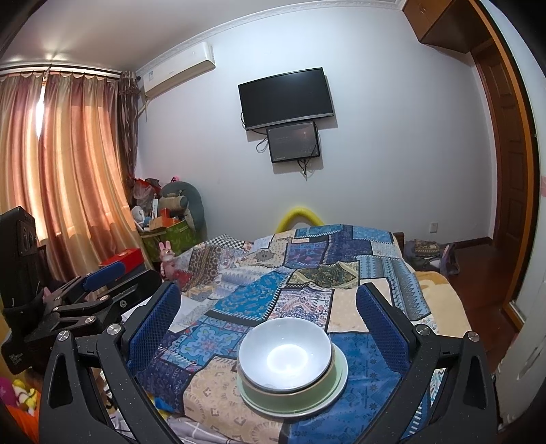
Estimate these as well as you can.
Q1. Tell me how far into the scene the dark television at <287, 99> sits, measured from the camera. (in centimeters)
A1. 142.7

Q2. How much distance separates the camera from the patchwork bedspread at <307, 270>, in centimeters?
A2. 72.8

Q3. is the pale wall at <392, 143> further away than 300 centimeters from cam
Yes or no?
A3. no

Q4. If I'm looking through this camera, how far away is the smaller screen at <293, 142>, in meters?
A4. 1.522

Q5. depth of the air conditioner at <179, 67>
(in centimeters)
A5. 148.0

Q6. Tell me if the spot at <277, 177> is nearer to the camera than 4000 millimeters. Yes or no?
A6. yes

